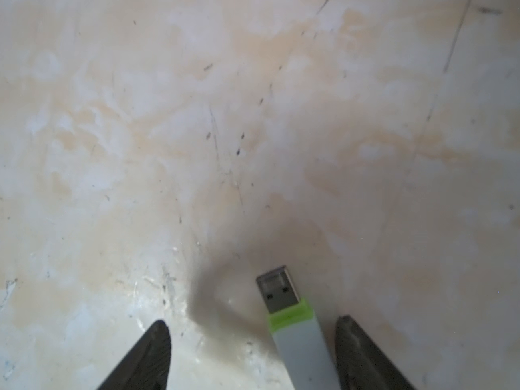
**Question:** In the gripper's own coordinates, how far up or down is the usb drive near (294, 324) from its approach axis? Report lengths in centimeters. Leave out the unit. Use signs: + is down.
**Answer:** -0.4

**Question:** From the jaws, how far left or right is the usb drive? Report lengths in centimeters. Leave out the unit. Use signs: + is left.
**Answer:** -1.4

